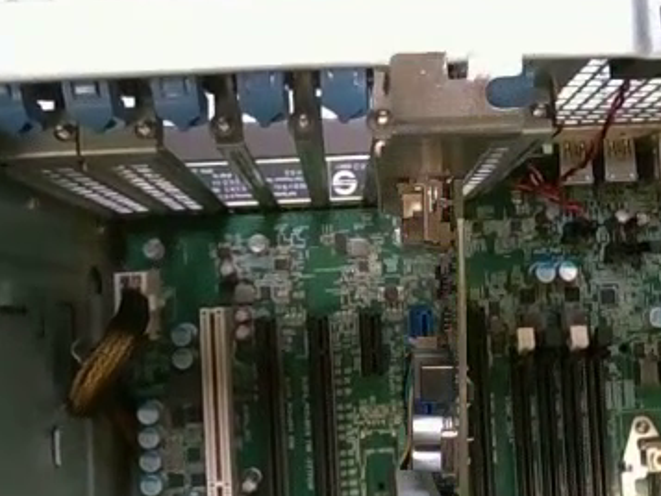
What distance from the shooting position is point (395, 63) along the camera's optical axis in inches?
5.65

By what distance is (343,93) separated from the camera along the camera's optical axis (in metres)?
0.179

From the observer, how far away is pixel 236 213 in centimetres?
30.1

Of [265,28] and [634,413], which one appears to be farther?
[634,413]

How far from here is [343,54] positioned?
0.492 feet

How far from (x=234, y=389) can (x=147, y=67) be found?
17.0 centimetres

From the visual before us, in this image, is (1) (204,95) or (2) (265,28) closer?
(2) (265,28)

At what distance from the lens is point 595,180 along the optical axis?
0.287m

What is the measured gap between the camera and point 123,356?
0.229 m

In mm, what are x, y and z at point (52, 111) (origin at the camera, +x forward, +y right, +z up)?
(190, -70, 34)

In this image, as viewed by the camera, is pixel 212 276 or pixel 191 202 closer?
pixel 191 202

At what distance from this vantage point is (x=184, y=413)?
291 mm

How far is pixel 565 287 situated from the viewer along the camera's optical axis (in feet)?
0.965

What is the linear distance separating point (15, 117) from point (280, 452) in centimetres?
16.0

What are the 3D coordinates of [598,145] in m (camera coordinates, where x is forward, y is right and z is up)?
(0.270, 0.101, 0.038)

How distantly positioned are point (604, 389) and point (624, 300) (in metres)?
0.037

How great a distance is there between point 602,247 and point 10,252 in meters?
0.220

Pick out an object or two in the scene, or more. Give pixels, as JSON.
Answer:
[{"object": "gpu", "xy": [428, 421]}]
